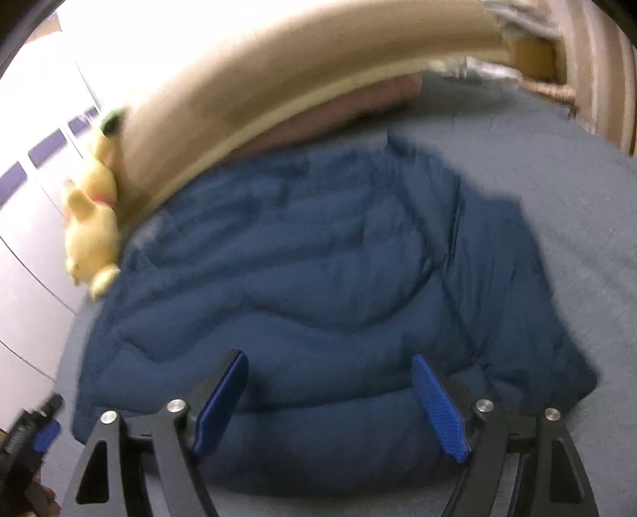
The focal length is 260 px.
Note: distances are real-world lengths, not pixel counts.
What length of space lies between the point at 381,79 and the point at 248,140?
288 mm

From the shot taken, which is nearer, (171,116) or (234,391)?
(234,391)

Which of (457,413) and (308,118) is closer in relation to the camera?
(457,413)

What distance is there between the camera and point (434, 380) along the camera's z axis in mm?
82

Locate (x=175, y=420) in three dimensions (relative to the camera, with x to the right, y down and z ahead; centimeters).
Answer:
(-4.6, 5.0, 6.0)

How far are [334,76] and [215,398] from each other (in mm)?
480

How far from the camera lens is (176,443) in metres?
0.050

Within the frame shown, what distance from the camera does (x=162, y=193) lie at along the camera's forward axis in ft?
1.618

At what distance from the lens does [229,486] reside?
84 millimetres

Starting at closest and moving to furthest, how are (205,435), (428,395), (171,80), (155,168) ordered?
1. (205,435)
2. (428,395)
3. (171,80)
4. (155,168)

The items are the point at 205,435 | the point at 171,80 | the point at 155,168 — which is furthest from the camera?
the point at 155,168

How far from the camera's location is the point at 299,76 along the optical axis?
1.159ft

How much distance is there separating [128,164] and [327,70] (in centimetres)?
44.5

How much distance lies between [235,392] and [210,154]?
48.5 centimetres

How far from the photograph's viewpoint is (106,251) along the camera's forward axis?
0.386m

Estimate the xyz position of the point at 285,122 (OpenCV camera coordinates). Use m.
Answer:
(-0.064, -0.263, 0.444)

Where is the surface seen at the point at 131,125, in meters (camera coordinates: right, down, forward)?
(-0.380, -0.280, 0.369)

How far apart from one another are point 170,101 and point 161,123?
0.158 ft

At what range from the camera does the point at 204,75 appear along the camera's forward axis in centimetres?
32.8

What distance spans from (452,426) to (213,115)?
506 millimetres

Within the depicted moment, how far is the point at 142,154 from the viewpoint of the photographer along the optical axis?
1.358ft

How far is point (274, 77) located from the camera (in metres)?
0.346

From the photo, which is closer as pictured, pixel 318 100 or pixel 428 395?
pixel 428 395
